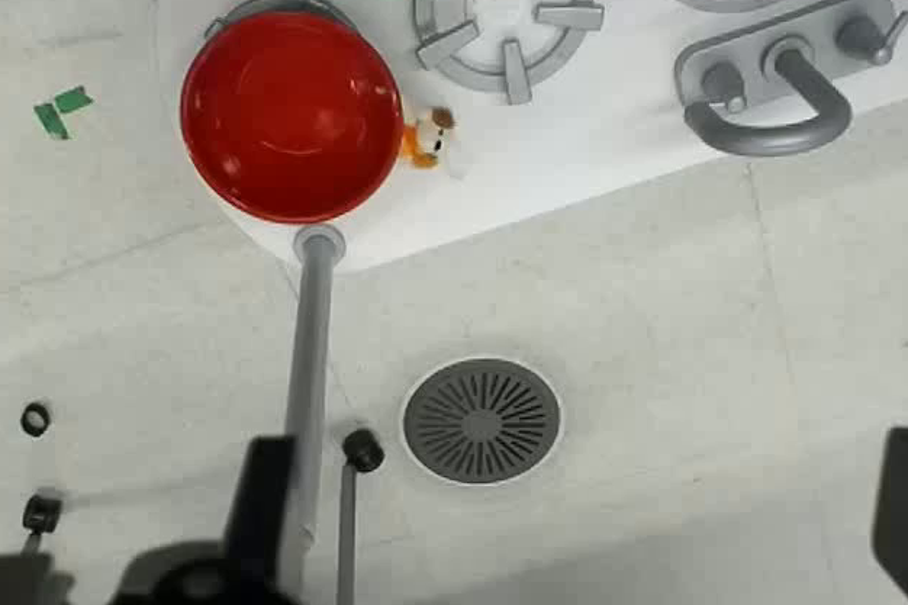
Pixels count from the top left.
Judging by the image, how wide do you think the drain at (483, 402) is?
0.23 m
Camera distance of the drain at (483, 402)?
1.53 m
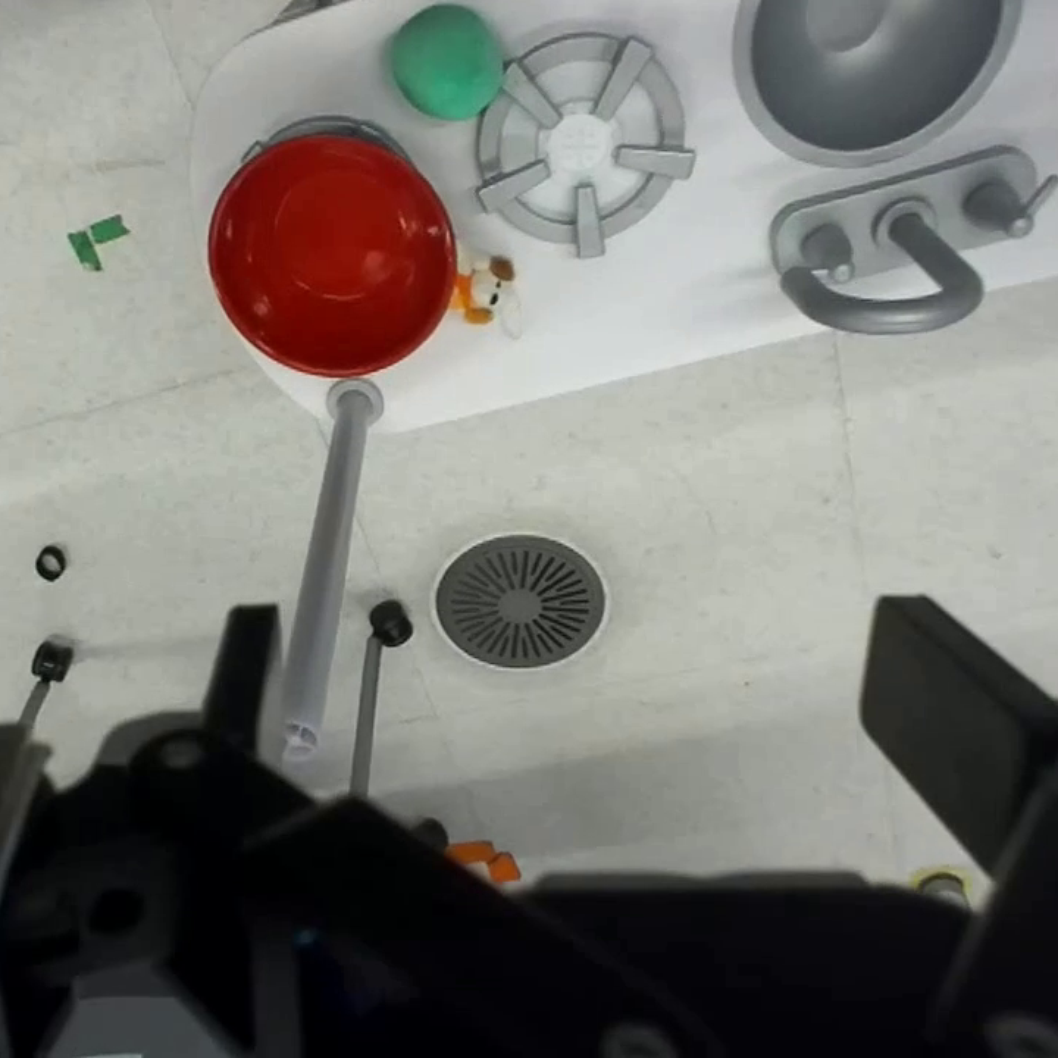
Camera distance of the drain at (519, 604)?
1.46 m
